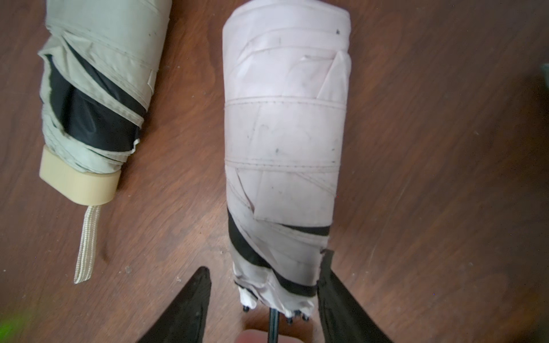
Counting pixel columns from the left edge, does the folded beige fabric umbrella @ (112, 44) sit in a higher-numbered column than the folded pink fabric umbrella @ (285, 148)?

No.

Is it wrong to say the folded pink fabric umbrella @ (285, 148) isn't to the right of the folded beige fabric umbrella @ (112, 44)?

Yes.

